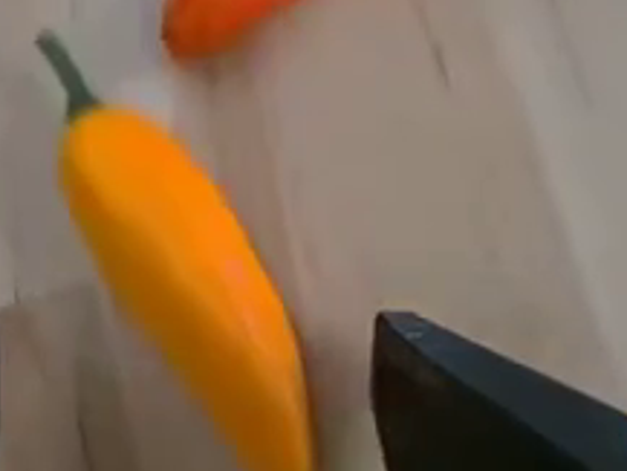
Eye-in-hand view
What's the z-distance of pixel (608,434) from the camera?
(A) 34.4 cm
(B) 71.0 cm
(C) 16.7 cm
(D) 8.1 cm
(D) 8.1 cm
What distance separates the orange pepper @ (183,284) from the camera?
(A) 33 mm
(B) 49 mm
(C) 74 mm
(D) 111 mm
(D) 111 mm
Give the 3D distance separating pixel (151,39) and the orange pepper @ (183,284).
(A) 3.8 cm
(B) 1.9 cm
(A) 3.8 cm
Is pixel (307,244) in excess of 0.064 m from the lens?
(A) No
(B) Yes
(B) Yes
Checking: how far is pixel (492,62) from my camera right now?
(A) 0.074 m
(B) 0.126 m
(B) 0.126 m
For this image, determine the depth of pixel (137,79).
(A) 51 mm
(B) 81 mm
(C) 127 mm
(C) 127 mm
